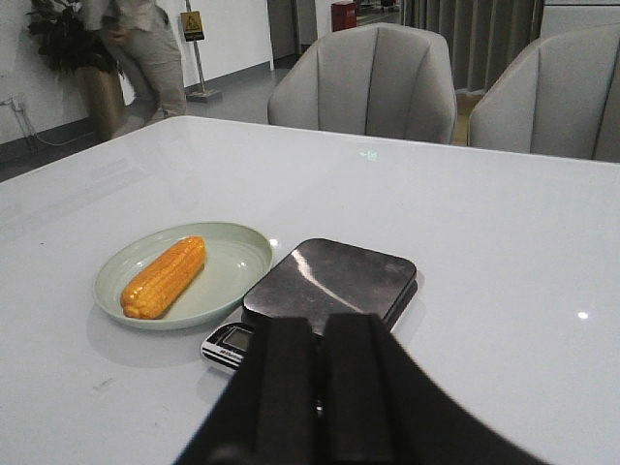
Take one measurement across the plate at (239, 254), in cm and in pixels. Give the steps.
Real size ~ 19.2 cm
Opposite edges: (94, 298), (271, 254)
Size in pixels = sqrt((271 - 94)**2 + (298 - 254)**2) = 182 px
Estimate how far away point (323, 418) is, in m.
0.08
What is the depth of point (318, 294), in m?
0.46
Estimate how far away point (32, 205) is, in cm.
78.2
